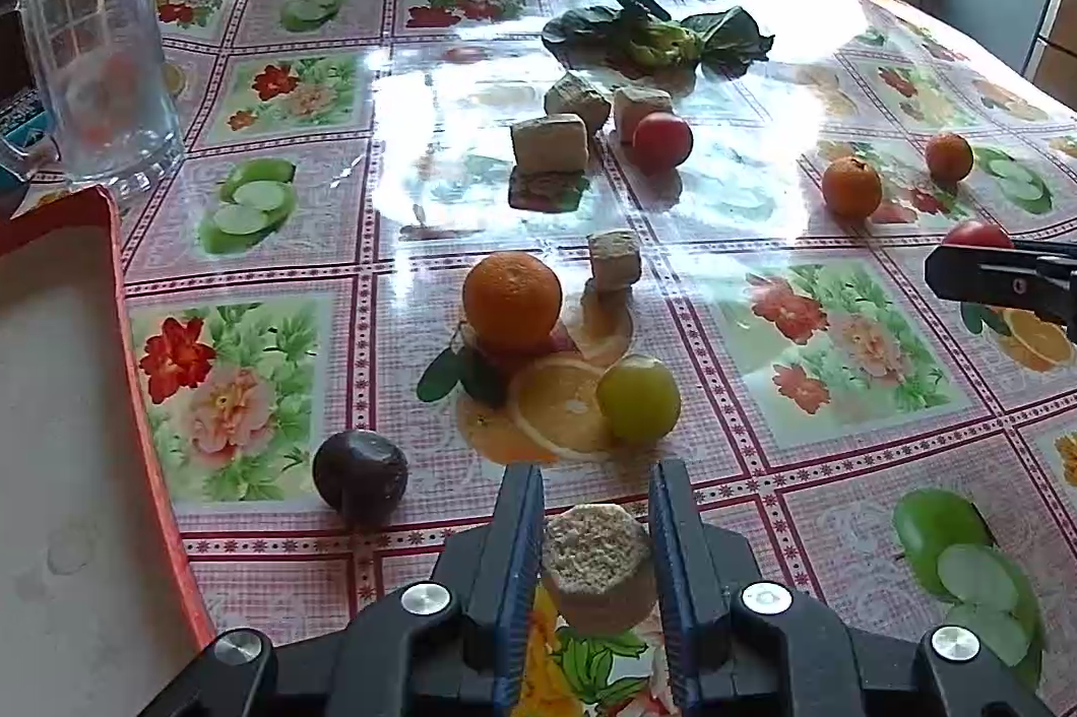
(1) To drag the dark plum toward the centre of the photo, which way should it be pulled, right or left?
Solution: Right
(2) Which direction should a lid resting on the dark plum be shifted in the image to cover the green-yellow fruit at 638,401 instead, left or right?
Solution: Right
